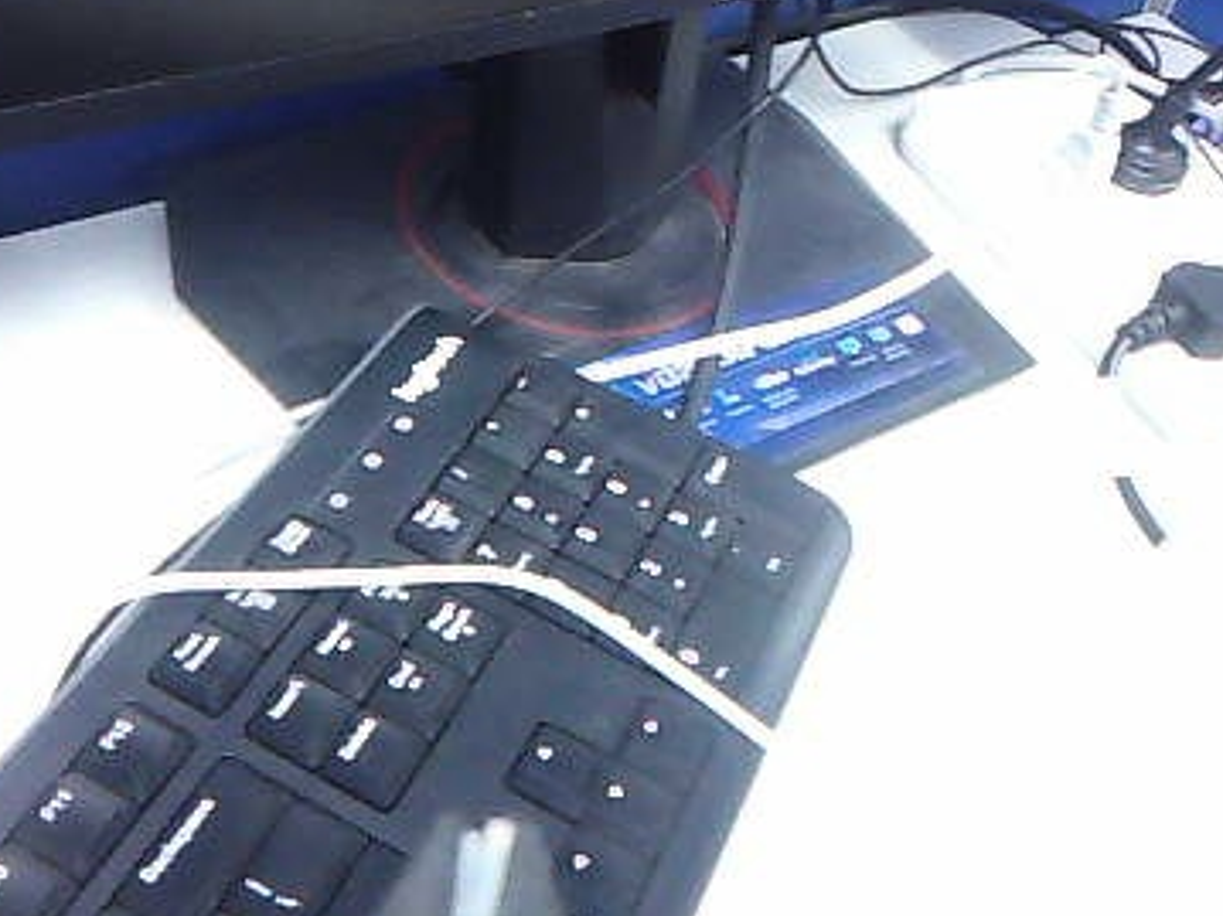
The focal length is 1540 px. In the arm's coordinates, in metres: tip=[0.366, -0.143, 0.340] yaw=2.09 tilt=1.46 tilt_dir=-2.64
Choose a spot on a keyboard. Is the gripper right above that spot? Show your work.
Keyboard: at (175, 863)
Spot straight below the gripper: below the picture
Gap right in the picture: about -0.057 m
Gap up in the picture: about 0.130 m
Picture right, in the arm's axes = (cos(yaw), sin(yaw)) = (cos(2.09), sin(2.09)) = (-0.496, 0.868)
Picture up, in the arm's axes = (-sin(yaw), cos(yaw)) = (-0.868, -0.496)
Move = gap right * picture right + gap up * picture up = -0.057 * (-0.496, 0.868) + 0.130 * (-0.868, -0.496) = (-0.085, -0.114) m
New position = tip + move = (0.366, -0.143) + (-0.085, -0.114) = (0.281, -0.257) m
Distance to move = sqrt((-0.085)^2 + (-0.114)^2) = 0.142 m
Lined up (within 0.02 m)? 0.142 >= 0.02, so no
